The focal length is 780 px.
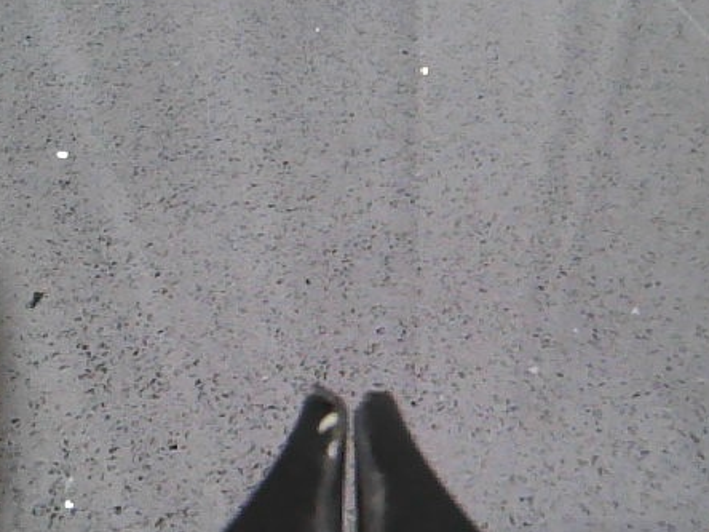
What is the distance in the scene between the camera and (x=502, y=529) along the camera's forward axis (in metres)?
0.250

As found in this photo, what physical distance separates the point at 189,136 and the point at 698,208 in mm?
247

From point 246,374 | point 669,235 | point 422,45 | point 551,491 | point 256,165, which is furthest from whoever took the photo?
point 422,45

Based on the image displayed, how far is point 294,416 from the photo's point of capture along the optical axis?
28.2cm

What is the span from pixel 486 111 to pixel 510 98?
18 millimetres

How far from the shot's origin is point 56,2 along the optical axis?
1.660ft

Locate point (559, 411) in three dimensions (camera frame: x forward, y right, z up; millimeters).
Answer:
(279, 72, -51)

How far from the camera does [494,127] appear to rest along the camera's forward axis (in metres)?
0.396

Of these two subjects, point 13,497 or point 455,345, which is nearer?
point 13,497

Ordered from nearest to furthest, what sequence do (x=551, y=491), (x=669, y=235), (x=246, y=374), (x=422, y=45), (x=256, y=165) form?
(x=551, y=491)
(x=246, y=374)
(x=669, y=235)
(x=256, y=165)
(x=422, y=45)

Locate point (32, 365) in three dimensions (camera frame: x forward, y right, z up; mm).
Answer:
(302, -123, -38)

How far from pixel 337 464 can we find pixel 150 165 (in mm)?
318

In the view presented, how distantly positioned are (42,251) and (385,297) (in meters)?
0.154

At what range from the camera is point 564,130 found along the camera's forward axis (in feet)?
1.283

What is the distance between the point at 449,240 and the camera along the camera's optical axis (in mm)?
340

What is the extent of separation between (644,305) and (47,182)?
0.277 meters

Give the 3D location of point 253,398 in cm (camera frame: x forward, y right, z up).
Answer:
(28.7, -3.7, -4.8)

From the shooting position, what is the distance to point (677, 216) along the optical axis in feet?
1.131

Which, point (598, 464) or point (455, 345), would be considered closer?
point (598, 464)

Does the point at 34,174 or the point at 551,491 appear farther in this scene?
the point at 34,174

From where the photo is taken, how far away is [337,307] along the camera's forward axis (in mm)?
316

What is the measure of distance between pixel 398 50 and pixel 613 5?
5.52 inches

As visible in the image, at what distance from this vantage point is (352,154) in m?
0.385
